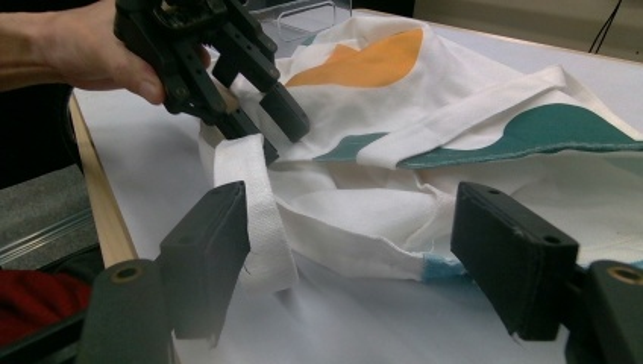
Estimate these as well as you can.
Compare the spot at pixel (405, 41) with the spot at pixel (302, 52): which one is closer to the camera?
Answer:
the spot at pixel (405, 41)
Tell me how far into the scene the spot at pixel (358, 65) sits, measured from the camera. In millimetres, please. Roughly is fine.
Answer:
260 mm
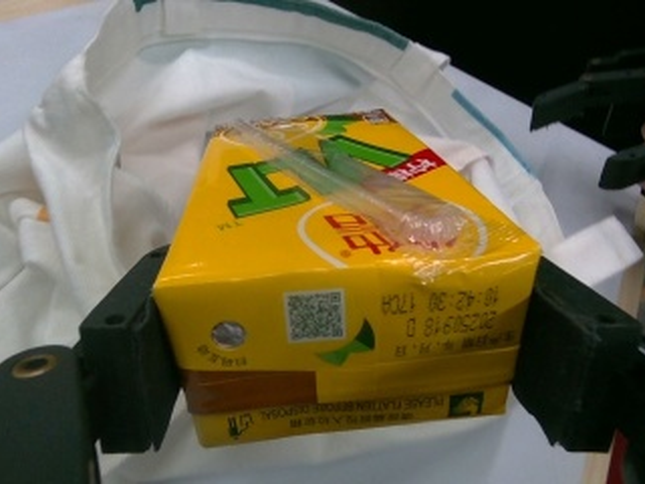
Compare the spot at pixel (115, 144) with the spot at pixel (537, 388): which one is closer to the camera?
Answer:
the spot at pixel (537, 388)
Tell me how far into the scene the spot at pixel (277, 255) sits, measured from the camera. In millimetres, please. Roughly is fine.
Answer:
76 mm
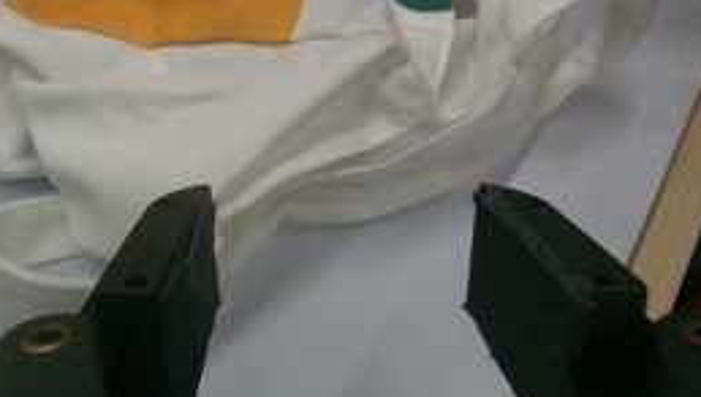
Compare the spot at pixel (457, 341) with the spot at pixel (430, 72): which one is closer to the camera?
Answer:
the spot at pixel (457, 341)
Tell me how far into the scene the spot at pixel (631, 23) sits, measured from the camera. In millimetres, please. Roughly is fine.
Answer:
290 mm
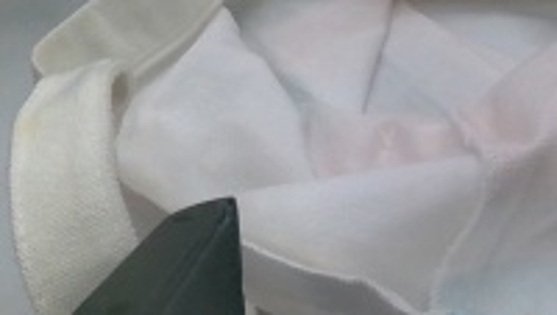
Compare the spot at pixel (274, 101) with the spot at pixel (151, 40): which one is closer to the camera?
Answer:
the spot at pixel (274, 101)
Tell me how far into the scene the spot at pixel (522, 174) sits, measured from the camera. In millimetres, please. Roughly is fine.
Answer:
156 mm
